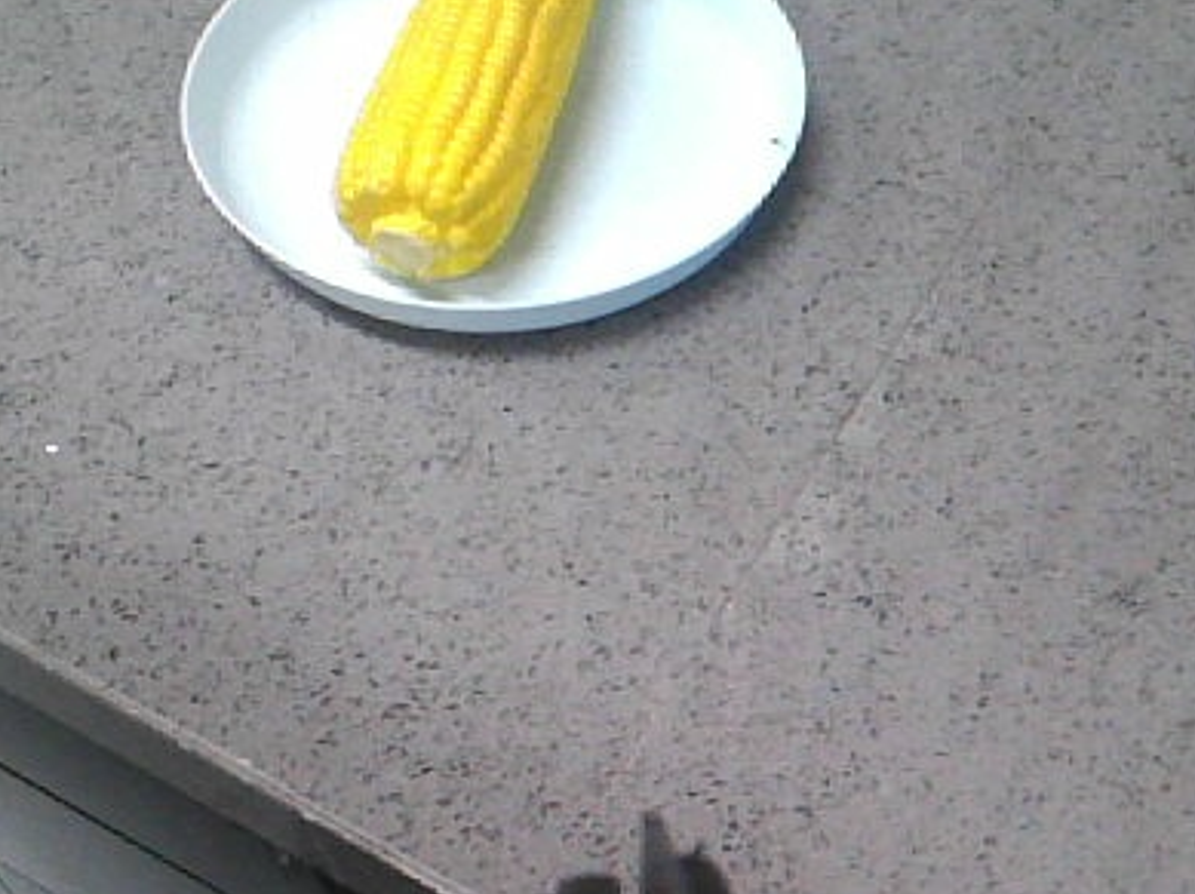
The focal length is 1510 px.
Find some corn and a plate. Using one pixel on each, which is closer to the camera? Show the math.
Corn: at (450, 139), depth ≈ 40.7 cm
Plate: at (686, 99), depth ≈ 47.4 cm
Compare the depths: 40.7 < 47.4
Answer: corn
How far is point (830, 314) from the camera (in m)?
0.427
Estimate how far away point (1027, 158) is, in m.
0.461
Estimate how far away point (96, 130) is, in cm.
46.8
